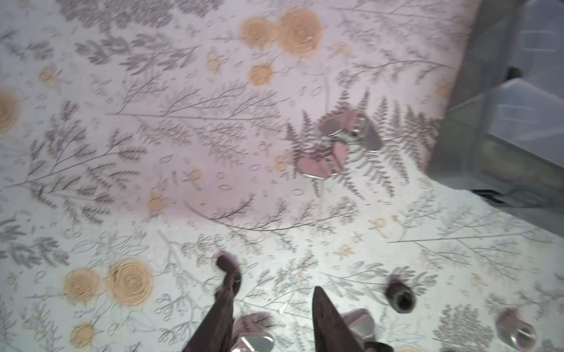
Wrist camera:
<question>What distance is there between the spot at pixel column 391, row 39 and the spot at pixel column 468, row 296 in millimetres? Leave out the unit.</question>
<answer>247</answer>
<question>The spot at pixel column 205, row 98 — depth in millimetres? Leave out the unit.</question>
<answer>184</answer>
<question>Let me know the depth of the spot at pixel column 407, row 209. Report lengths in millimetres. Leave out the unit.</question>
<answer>190</answer>
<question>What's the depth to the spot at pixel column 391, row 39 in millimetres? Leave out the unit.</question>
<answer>197</answer>
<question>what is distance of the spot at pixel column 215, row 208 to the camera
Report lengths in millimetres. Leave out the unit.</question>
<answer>180</answer>
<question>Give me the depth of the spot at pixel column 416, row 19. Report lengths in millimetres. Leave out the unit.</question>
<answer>200</answer>
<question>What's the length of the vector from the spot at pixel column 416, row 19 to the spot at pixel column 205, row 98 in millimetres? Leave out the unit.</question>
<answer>224</answer>
